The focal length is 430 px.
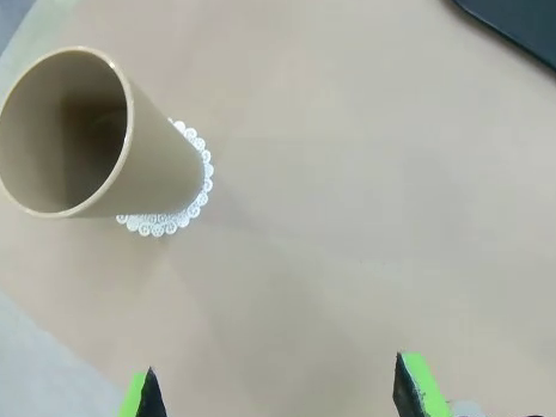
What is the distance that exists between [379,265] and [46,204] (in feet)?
0.777

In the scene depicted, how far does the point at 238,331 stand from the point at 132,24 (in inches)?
11.33

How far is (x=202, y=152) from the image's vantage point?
1.128ft

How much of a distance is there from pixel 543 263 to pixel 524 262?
0.063 feet

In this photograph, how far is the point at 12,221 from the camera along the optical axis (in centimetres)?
35.9

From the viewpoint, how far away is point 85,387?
4.125 ft

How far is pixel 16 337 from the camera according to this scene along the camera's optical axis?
4.250ft

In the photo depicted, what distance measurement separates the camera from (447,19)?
332 millimetres

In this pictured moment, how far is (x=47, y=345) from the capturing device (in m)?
1.281

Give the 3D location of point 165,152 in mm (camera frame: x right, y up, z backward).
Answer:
(-62, 31, -234)

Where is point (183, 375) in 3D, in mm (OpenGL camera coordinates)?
(-78, -137, -333)

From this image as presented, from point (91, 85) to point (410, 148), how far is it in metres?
0.235

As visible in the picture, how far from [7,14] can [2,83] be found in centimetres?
30.2

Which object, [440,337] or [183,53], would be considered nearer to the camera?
[440,337]

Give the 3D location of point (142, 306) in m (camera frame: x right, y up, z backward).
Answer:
(-0.112, -0.080, -0.340)

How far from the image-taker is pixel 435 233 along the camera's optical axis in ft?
1.055

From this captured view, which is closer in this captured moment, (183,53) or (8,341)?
(183,53)

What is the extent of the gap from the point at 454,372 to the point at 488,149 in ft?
0.598

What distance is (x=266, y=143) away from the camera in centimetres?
33.9

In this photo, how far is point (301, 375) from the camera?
32.4 centimetres
